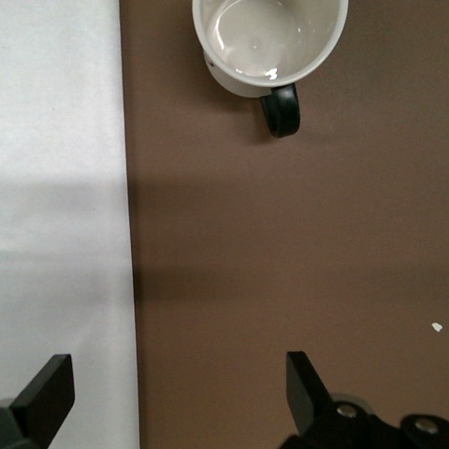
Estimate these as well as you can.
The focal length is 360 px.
[request] For the gripper to line up with the mug at (261, 44), what vertical move in the gripper's frame is needed in inches? A rough figure will do.
[reply] 8 inches up in the tool frame.
[request] How would the gripper need to translate, in its own coordinates, for its tips to touch the black handle at (280, 105) in inches? A rough figure will do.
[reply] The move is 3 inches right, 5 inches up and 4 inches forward.
[request] The mug at (261, 44) is how far from the camera in inches? A rough figure will do.
[reply] Estimated at 12 inches.
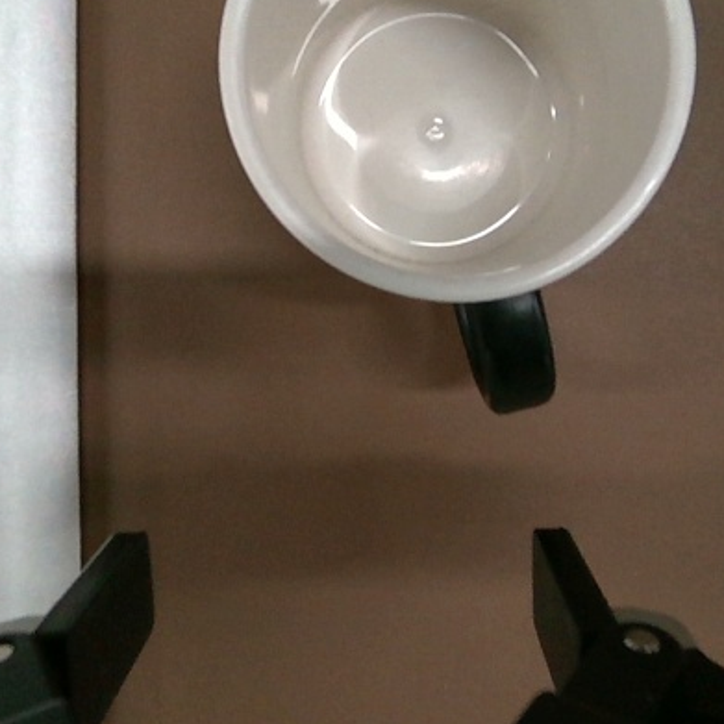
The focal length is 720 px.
[request] For the gripper to line up with the black handle at (506, 330), what vertical move in the gripper's frame is needed in inches? A rough figure will do.
[reply] 2 inches up in the tool frame.
[request] How would the gripper need to translate, in its own coordinates, for its tips to touch the mug at (456, 60) in inches? A rough figure will do.
[reply] The move is 1 inch right, 5 inches up and 3 inches forward.
[request] The black handle at (506, 330) is how far from the camera in inches? A rough figure will do.
[reply] Estimated at 7 inches.
